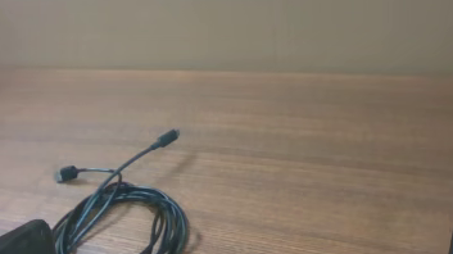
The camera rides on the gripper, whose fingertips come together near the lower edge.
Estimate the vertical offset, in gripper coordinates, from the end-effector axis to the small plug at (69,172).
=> Down 0.202 metres.
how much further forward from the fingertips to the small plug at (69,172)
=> 0.306 metres.
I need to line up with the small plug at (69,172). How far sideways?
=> Left 0.209 metres.
